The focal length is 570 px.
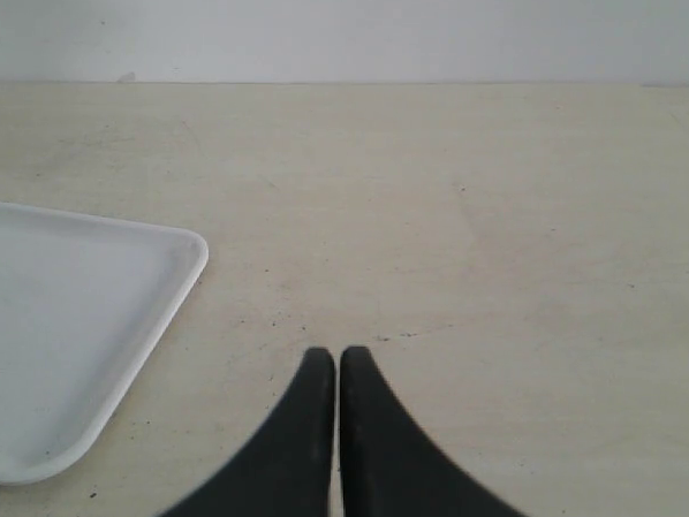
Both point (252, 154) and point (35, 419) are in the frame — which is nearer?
point (35, 419)

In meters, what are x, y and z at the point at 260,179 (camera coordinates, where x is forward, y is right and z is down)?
(0.489, -0.072, -0.069)

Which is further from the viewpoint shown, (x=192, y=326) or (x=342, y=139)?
(x=342, y=139)

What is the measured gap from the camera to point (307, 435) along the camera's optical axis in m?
0.082

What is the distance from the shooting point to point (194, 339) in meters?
0.348

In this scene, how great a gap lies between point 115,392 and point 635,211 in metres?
0.397

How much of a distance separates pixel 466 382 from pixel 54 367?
233mm

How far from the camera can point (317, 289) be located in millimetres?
381

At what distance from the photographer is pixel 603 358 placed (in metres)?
0.337

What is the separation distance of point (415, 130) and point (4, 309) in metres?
0.382

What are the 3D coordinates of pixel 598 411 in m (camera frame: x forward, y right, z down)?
(0.310, 0.135, 0.081)

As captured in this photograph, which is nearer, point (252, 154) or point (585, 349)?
point (585, 349)

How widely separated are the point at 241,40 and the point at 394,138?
215mm

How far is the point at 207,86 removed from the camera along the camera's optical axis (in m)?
0.642

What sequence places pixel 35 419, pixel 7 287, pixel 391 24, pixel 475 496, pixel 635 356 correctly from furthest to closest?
pixel 391 24
pixel 7 287
pixel 635 356
pixel 35 419
pixel 475 496

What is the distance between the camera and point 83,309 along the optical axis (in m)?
0.365

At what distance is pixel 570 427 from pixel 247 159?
346 millimetres

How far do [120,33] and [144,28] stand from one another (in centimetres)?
2.8

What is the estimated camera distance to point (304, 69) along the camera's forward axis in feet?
2.095

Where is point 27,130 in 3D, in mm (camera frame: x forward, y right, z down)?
(554, -309, -125)

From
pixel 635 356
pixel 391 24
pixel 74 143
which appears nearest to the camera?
pixel 635 356

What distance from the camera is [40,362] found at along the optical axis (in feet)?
1.092

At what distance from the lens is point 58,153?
0.521m
